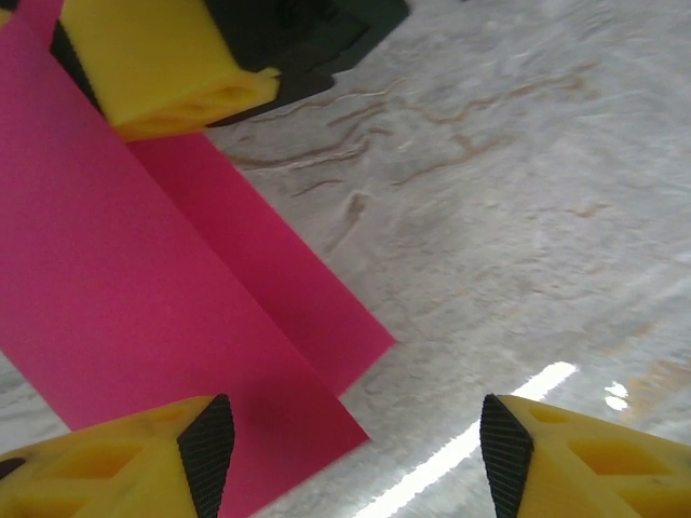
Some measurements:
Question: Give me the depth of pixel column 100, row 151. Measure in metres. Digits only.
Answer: 0.097

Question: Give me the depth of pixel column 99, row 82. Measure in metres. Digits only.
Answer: 0.092

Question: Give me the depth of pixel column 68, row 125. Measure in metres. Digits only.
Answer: 0.097

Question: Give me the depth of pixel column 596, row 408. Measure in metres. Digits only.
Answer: 0.149

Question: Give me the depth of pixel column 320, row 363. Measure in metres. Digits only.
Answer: 0.143

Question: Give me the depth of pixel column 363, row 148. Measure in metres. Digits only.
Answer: 0.152

